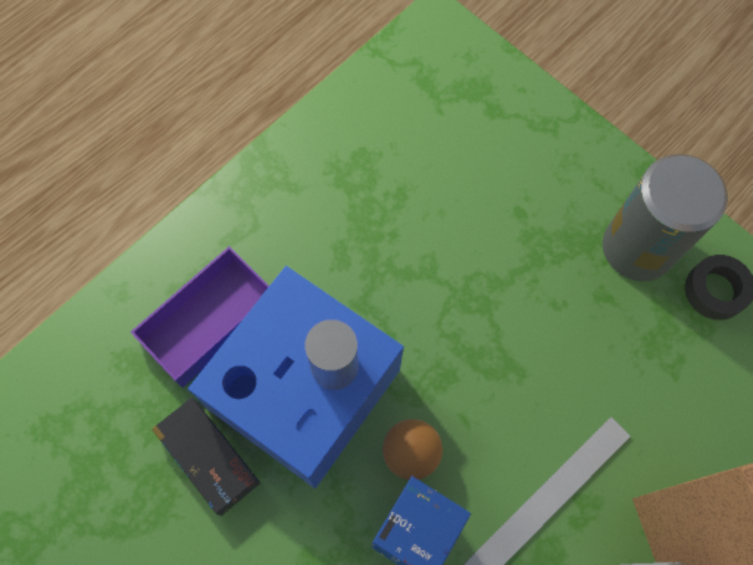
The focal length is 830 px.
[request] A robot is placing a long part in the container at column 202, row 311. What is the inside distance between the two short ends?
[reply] ~10.5 centimeters
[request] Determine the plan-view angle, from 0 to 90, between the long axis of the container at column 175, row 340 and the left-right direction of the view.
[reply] ~45°
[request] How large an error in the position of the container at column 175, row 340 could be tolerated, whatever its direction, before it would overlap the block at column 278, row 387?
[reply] ~0.9 centimeters
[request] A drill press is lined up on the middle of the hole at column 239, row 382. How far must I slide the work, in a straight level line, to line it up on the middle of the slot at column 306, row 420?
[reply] ~5.9 centimeters
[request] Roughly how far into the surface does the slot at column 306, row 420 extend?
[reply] ~0.4 centimeters
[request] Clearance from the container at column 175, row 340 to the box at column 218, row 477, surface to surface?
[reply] ~1.9 centimeters
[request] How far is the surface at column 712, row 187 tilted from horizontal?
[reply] ~0°
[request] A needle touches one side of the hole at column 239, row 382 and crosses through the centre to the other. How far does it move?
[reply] ~2.6 centimeters
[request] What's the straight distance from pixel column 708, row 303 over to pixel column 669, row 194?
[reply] ~13.2 centimeters
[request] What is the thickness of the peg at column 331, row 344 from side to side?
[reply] ~3.6 centimeters
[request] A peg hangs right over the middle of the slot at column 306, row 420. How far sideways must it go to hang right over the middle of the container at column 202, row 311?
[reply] ~13.7 centimeters
